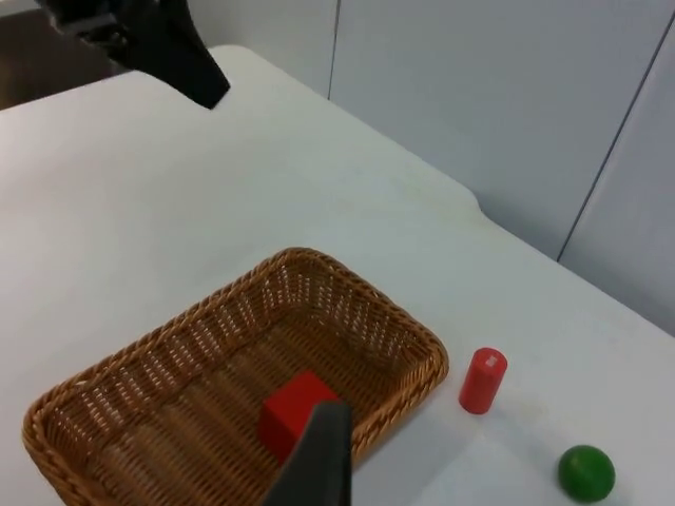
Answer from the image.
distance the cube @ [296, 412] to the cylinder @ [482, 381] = 16.9 centimeters
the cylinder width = 2.9 centimeters
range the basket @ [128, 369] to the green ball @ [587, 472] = 37.0 centimeters
